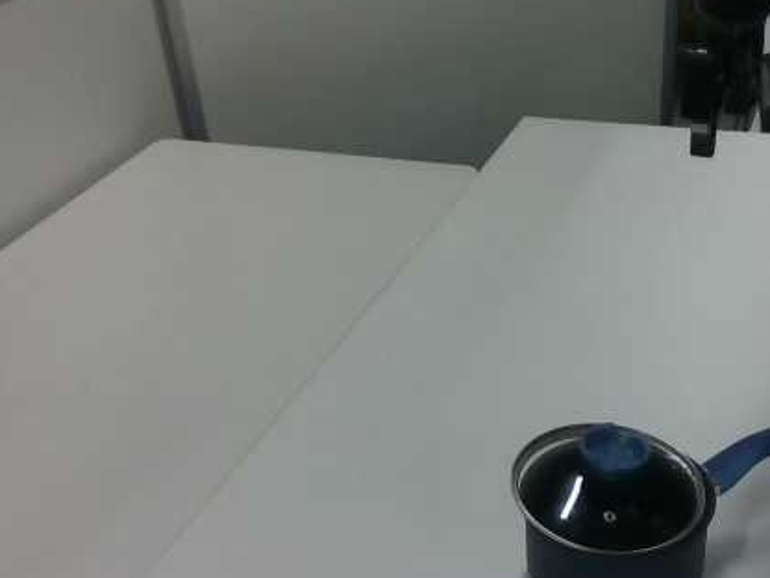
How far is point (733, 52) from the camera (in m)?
0.985
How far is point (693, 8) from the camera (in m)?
0.968
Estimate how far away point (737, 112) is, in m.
1.085
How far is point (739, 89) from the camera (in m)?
1.070
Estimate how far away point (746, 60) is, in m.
1.030
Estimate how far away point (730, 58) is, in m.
0.986
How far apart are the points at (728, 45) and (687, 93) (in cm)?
5.6
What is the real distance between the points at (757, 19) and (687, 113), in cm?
9.5
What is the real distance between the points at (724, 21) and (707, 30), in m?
0.017
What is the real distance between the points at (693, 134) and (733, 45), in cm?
8.1
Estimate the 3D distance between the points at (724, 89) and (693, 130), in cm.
4.4
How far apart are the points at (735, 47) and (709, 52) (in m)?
0.040
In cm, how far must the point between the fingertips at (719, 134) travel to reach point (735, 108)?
4.4
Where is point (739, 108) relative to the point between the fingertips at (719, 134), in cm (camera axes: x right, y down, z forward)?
2.5, -3.0, 2.2
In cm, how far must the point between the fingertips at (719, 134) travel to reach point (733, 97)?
4.7
